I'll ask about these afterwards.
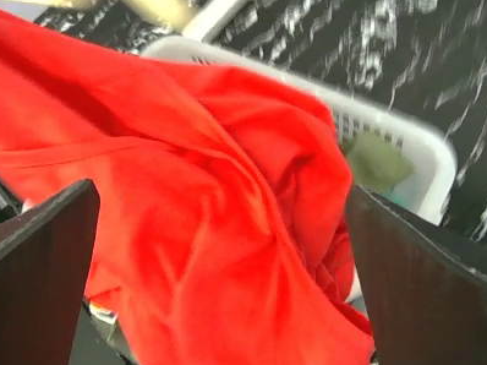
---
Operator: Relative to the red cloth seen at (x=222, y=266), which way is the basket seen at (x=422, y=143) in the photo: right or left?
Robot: Right.
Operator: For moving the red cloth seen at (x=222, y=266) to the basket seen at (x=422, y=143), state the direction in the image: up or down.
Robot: Up.
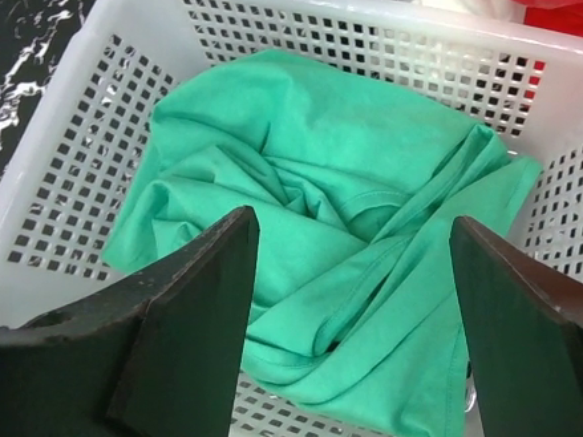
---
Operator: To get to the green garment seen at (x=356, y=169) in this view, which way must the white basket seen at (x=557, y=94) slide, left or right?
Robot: Left.
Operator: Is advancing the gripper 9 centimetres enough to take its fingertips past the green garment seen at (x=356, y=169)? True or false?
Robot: False.
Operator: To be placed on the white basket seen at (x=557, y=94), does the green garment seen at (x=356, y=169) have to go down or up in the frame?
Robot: Up.
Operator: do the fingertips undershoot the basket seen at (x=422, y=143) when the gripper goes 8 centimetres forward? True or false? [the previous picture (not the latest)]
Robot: True.
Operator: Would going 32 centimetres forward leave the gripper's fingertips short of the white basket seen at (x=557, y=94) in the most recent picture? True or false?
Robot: False.
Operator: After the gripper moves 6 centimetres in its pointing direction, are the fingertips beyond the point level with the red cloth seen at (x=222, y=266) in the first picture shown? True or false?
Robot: True.
